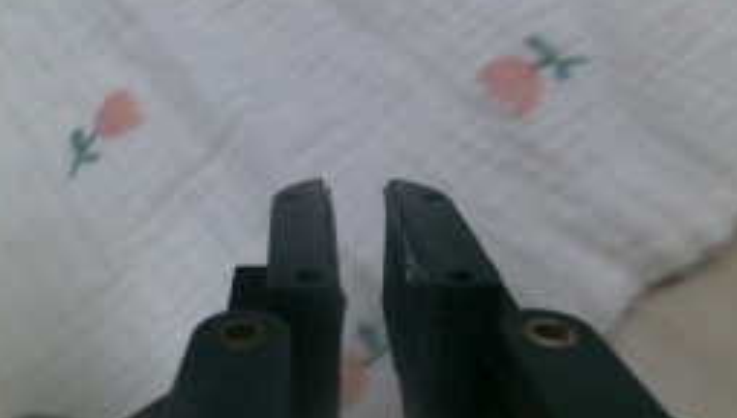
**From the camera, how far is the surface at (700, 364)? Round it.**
Relative to the camera, the surface at (700, 364) sits at a depth of 12 cm.

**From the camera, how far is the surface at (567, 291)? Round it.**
Relative to the camera, the surface at (567, 291) sits at a depth of 13 cm.

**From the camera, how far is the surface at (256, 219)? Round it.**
Relative to the camera, the surface at (256, 219) sits at a depth of 15 cm.

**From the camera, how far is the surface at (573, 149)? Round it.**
Relative to the camera, the surface at (573, 149) sits at a depth of 15 cm.

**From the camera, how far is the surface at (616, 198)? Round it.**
Relative to the camera, the surface at (616, 198) sits at a depth of 14 cm.

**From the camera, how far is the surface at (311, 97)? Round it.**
Relative to the camera, the surface at (311, 97) sits at a depth of 16 cm.

